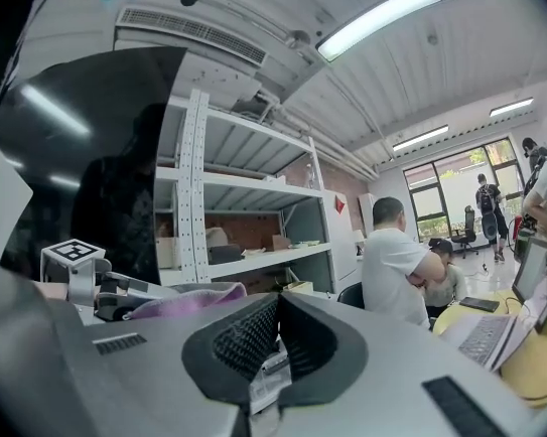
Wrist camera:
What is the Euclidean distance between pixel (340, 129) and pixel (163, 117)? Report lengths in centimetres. About 319.1 cm.
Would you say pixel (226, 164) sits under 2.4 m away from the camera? Yes.
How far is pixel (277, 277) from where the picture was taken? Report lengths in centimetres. I'd say 161.6 cm.
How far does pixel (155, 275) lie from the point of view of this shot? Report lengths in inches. Maybe 9.7 in.
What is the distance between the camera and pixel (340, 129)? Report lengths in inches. That's 101.8 in.
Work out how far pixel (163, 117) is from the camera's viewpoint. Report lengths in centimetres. Looks like 27.6 cm.
